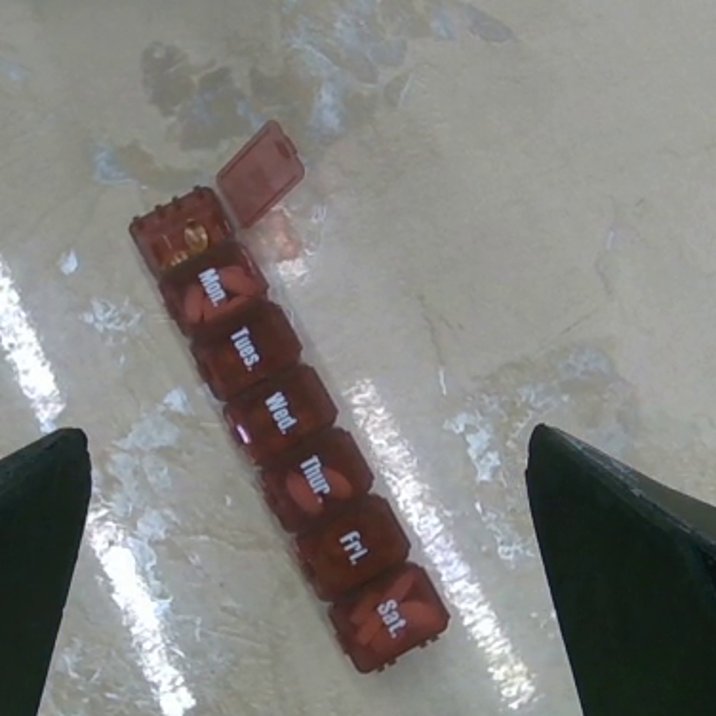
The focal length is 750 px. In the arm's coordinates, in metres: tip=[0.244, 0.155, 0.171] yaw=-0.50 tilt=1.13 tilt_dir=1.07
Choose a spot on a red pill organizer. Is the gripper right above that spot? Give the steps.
Red pill organizer: pixel (280, 410)
Spot straight below the gripper: (305, 492)
Offset right in the image ~ -0.010 m
Offset up in the image ~ 0.031 m
Image right, in the arm's axes = (cos(yaw), sin(yaw)) = (cos(-0.50), sin(-0.50)) = (0.878, -0.479)
Image up, in the arm's axes = (-sin(yaw), cos(yaw)) = (0.479, 0.878)
Move = offset right * image right + offset up * image up = -0.010 * (0.878, -0.479) + 0.031 * (0.479, 0.878) = (0.006, 0.032) m
Target = tip + move = (0.244, 0.155) + (0.006, 0.032) = (0.250, 0.187) m
Distance to move = sqrt(0.006**2 + 0.032**2) = 0.033 m
Lined up (within 0.02 m)? 0.033 >= 0.02, so no
